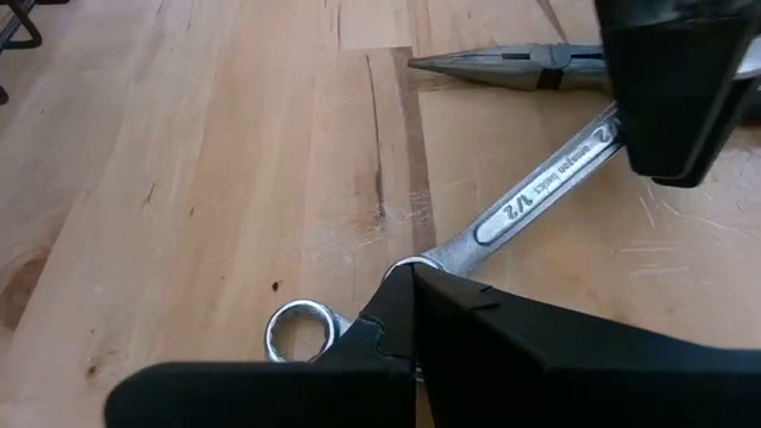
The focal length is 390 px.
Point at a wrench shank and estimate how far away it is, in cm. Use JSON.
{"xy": [592, 146], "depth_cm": 10.2}
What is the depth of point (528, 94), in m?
0.135
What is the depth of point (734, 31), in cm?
8.0
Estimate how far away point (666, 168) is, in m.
0.098
